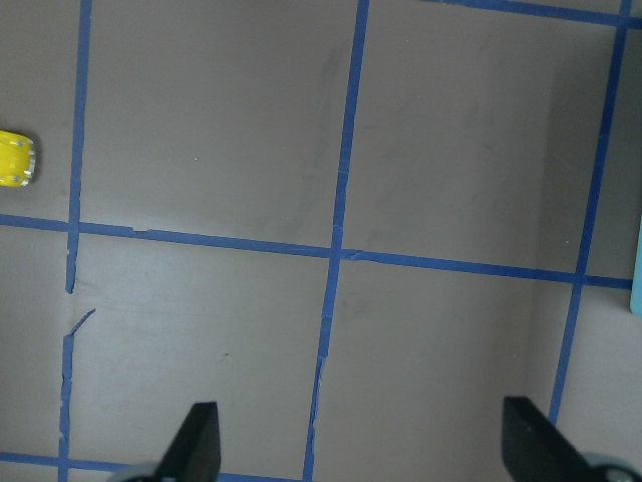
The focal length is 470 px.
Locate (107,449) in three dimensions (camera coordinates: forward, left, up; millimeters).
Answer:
(469, 217, -210)

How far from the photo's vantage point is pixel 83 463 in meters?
0.47

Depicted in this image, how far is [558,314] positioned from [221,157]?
36.0 centimetres

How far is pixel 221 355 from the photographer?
458mm

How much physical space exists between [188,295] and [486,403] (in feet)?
1.03

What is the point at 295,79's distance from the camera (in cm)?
42.5

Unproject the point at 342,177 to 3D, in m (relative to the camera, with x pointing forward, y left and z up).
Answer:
(0.437, -0.018, 0.060)

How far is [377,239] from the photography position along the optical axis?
0.45 meters

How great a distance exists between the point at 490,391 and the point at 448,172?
0.22 m

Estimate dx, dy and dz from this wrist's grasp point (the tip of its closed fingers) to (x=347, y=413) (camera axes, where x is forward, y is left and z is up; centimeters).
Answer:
(30.9, -1.3, -11.5)

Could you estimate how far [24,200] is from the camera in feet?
1.43

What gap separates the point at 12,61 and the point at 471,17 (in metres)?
0.42

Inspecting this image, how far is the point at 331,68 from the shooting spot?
1.392 feet

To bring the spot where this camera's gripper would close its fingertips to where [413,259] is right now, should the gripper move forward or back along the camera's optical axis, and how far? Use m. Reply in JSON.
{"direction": "forward", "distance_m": 0.289}

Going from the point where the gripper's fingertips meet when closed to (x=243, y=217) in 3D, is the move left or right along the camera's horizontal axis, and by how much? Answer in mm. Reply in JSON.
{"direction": "left", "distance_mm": 87}

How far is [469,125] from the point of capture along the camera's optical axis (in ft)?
1.42

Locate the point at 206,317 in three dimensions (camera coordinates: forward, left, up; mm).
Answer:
(453, 113, -74)

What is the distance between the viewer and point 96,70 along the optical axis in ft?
1.38

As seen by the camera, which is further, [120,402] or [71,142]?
[120,402]

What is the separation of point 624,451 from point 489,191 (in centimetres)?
31.1

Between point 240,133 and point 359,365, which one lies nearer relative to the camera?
point 240,133

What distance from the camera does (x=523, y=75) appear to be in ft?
1.41

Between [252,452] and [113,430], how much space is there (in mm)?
140

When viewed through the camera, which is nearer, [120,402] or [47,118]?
[47,118]

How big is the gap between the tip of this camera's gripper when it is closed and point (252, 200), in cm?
30.5
